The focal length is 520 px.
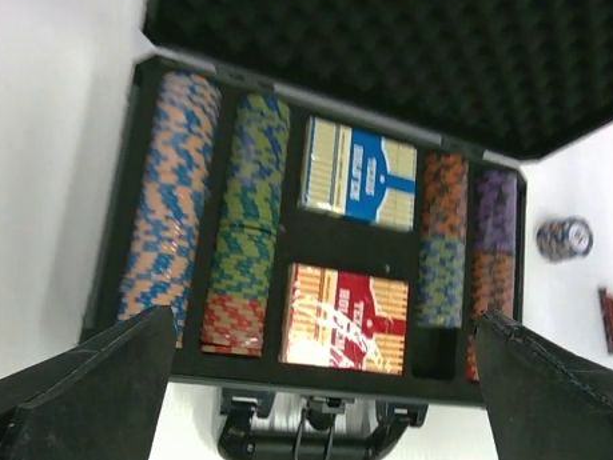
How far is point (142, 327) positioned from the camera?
0.12 metres

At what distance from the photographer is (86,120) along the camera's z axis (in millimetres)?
375

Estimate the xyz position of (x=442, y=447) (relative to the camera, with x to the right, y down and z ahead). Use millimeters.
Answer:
(117, 186, 433)

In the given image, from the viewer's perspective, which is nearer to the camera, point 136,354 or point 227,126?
point 136,354

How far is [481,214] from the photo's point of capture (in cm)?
42.1

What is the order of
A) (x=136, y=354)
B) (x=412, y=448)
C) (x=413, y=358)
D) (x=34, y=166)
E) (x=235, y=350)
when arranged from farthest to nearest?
1. (x=412, y=448)
2. (x=413, y=358)
3. (x=34, y=166)
4. (x=235, y=350)
5. (x=136, y=354)

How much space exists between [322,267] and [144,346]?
0.24 metres

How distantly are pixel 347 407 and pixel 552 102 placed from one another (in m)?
0.28

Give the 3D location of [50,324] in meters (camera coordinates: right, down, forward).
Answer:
(-0.167, 0.062, 0.339)

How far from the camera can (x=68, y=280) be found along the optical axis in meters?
0.35

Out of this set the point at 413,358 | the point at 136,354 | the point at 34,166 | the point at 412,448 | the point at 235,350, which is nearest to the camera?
the point at 136,354

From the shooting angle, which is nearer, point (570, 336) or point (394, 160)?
point (394, 160)

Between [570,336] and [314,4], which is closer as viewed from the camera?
[314,4]

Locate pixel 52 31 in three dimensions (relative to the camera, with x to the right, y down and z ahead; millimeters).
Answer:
(-180, -141, 378)

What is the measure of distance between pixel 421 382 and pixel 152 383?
28.4 cm

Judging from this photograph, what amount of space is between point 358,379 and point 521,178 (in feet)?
0.76

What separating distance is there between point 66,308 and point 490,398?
29.8 centimetres

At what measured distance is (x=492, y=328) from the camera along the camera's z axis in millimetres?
131

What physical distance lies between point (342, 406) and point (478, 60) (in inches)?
10.17

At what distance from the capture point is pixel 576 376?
0.09m

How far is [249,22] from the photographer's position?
34.2 cm

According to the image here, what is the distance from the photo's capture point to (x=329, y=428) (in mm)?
362

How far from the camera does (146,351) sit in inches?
4.98
